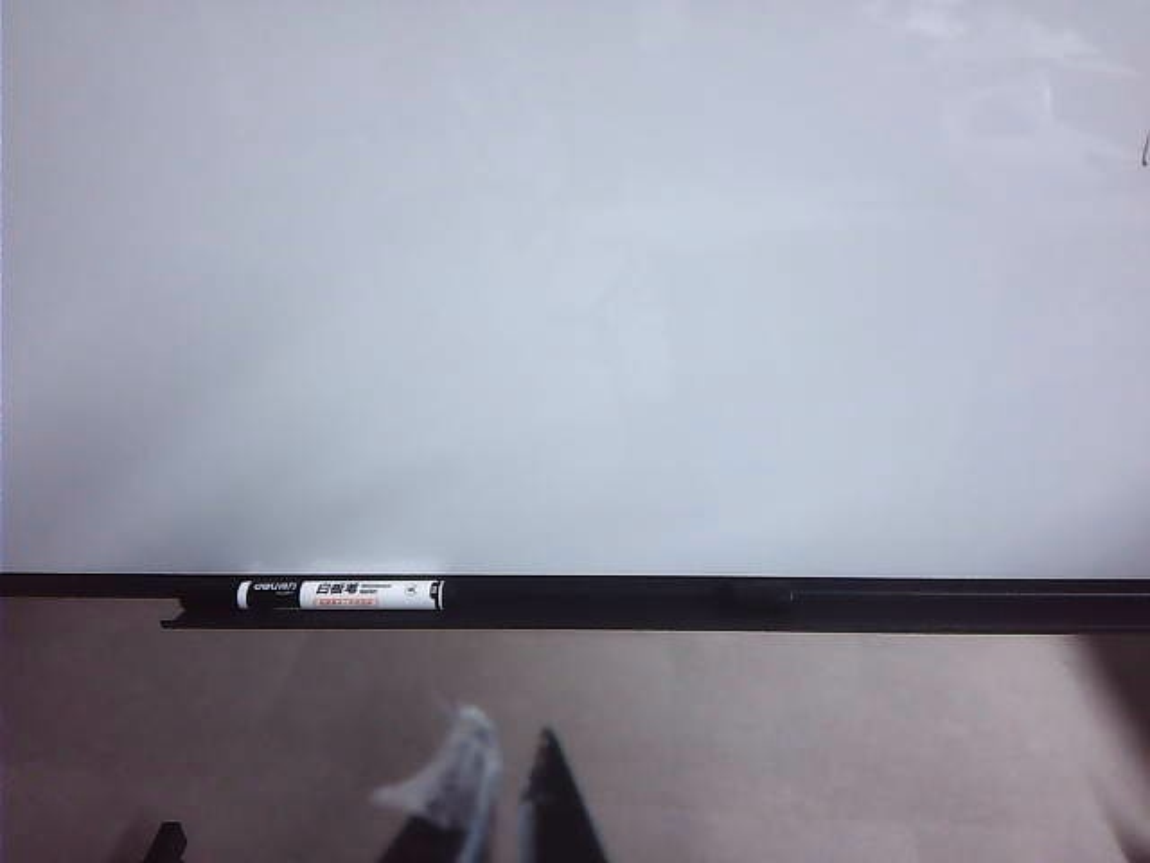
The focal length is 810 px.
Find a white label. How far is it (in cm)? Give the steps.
Location: (389, 594)
Edge pixels: (301, 593), (439, 595)
Size in the image = sqrt((439 - 301)^2 + (595 - 593)^2) = 138 px
Real size: about 7.2 cm
Distance = focal length * real size / size in the image = 810 * 7.2 / 138 = 42.3 cm
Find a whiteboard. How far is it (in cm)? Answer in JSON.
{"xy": [649, 286], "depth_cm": 37.4}
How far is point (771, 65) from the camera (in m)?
0.33
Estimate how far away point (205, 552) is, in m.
0.45
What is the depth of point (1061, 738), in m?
1.18
